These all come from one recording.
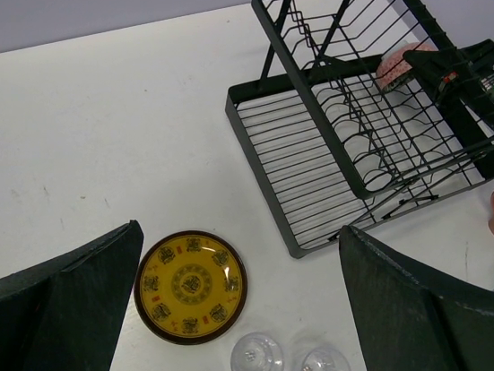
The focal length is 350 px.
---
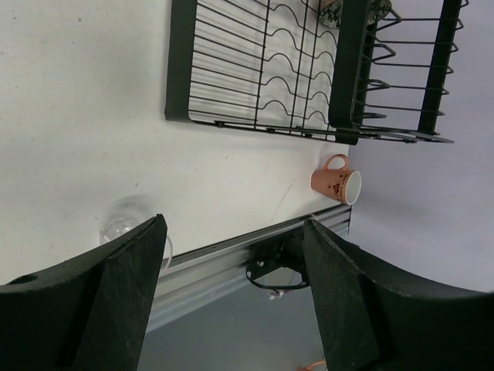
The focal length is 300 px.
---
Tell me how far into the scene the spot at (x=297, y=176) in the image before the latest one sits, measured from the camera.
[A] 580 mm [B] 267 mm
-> A
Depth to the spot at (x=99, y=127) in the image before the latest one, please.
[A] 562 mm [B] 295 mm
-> A
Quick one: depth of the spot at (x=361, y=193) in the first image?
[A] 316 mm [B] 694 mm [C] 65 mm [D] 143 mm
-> A
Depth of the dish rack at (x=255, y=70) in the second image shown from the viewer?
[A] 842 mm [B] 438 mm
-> B
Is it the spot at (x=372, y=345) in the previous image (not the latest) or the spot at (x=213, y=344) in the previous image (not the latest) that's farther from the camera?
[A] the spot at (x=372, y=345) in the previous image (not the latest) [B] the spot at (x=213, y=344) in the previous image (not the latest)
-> B
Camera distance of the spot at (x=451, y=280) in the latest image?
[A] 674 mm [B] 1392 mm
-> A
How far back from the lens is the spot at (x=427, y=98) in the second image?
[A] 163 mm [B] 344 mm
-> B
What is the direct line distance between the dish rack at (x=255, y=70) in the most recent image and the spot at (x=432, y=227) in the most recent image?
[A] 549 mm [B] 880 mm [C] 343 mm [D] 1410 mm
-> A
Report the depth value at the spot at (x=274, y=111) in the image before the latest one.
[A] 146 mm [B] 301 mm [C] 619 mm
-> C
